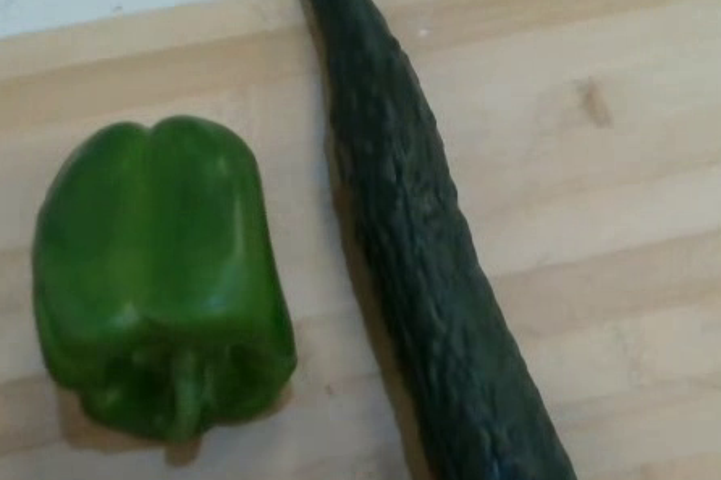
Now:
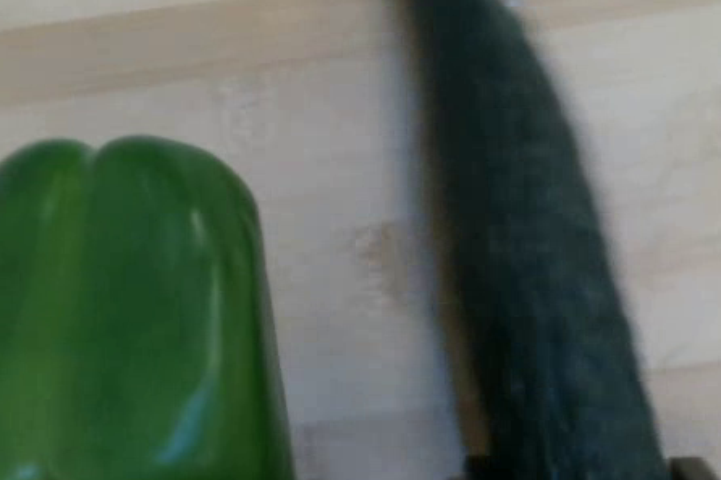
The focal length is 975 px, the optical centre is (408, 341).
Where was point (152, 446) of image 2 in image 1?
[206, 294]
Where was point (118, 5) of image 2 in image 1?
[139, 47]
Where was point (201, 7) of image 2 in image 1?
[199, 45]
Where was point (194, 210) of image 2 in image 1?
[221, 157]
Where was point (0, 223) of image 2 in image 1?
[94, 172]
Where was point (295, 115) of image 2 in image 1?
[272, 115]
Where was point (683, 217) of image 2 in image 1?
[548, 168]
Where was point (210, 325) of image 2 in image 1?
[236, 223]
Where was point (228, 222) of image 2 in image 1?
[242, 163]
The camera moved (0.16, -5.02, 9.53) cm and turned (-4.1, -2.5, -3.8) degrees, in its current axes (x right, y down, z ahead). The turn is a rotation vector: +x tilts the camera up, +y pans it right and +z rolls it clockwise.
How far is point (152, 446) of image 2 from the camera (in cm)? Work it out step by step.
In image 1: (206, 294)
Lens distortion: small
Without the rotation = (206, 294) rotated by (4.1, 2.5, 3.8) degrees = (255, 213)
Parallax in y = 213 - 446 = -233 px
Pixels from centre = 213 - 341 = -128 px
Depth = (focal length · move down - pixels from centre · move ahead) / parallax = (975 · (-5.02) - (-128) · 9.53) / (-233) = (-4894.5 - (-1219.84)) / (-233) = -3674.66 / (-233) = 15.8 cm
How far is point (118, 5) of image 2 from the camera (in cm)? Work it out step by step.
In image 1: (139, 47)
Lens distortion: small
Without the rotation = (139, 47) rotated by (4.1, 2.5, 3.8) degrees = (201, -43)
Parallax in x = 201 - 118 = 83 px
Pixels from centre = 201 - 408 = -207 px
Depth = (focal length · move right - pixels from centre · move ahead) / parallax = (975 · 0.16 - (-207) · 9.53) / 83 = (156 - (-1972.71)) / 83 = 2128.71 / 83 = 25.6 cm
